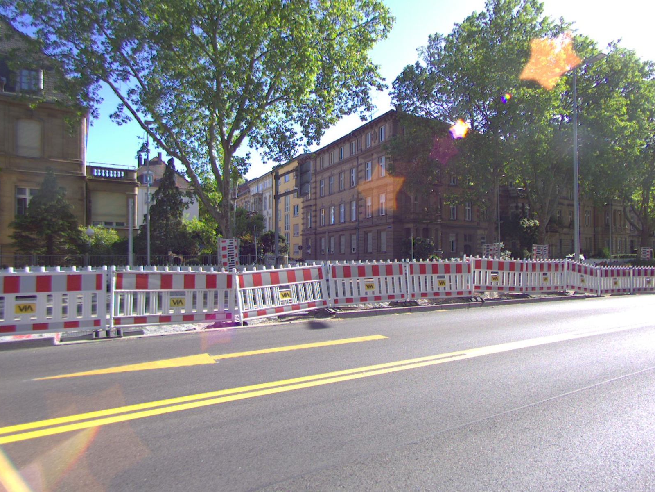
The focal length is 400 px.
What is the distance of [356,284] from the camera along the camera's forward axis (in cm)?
2499

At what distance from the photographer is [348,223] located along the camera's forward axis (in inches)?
1813

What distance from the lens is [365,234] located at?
141 ft

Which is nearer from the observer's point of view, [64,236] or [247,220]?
[64,236]

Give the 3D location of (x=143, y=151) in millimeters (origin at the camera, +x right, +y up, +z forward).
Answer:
(-9188, 4543, 19984)

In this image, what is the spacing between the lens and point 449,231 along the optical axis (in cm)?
4507

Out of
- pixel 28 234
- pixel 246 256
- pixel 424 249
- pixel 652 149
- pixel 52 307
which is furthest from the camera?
pixel 652 149

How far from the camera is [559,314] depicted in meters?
9.22

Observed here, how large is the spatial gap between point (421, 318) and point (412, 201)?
122ft

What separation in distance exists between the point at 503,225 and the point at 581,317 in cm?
4283

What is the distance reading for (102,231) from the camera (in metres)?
24.5

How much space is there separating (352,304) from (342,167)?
121ft

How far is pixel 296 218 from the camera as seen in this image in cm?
5871

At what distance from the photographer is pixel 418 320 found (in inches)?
324

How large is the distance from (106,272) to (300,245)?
1485 inches

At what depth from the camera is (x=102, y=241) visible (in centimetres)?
2440

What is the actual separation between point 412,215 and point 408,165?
643 cm

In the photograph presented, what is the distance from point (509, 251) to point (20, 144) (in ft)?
151

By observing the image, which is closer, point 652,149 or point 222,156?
point 222,156

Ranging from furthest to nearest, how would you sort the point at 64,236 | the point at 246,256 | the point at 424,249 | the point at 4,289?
the point at 424,249 > the point at 246,256 > the point at 64,236 > the point at 4,289

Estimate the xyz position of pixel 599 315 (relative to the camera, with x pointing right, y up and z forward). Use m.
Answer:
(6.08, -1.50, 9.15)

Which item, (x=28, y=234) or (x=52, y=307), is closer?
(x=52, y=307)

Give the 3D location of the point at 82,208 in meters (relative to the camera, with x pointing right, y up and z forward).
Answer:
(-16.38, 2.43, 26.66)
